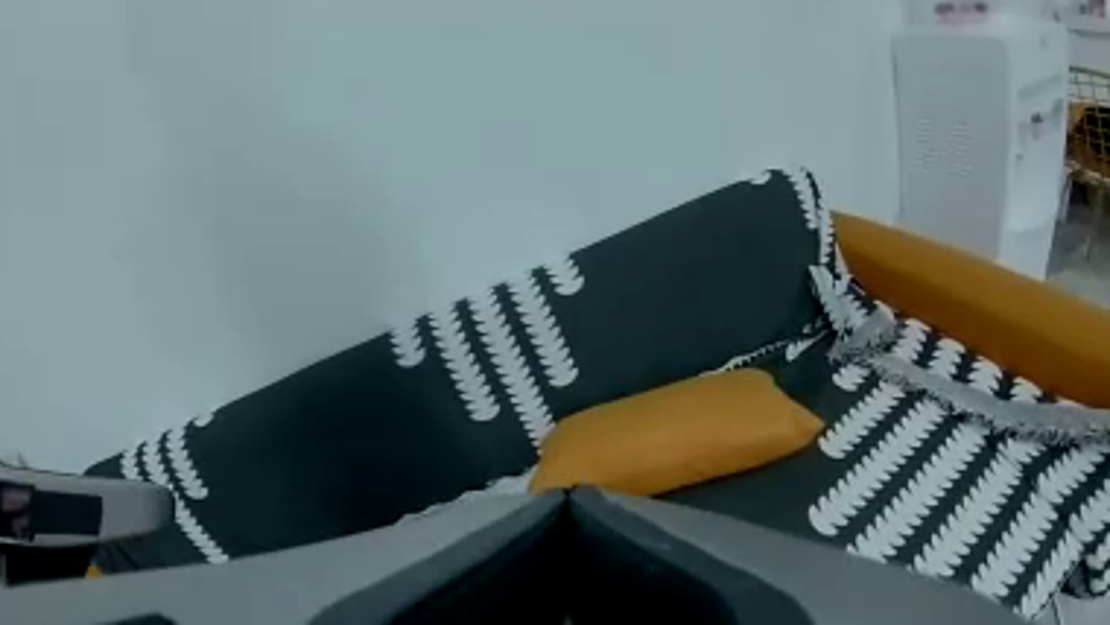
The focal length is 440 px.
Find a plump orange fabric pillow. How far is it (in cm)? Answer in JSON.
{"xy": [711, 427], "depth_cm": 49.6}
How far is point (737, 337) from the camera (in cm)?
71.1
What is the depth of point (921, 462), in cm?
44.4
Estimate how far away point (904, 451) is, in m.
0.467
